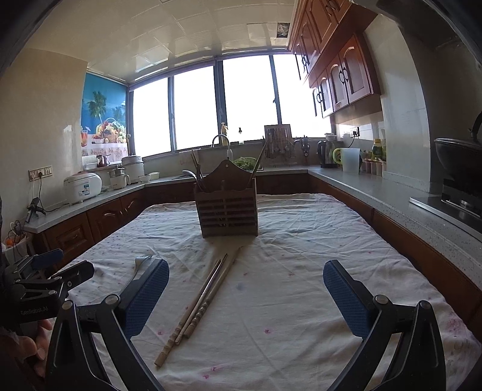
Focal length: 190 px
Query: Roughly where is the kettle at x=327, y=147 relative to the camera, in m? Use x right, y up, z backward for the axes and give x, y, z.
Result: (0.659, 0.475, -1.329)
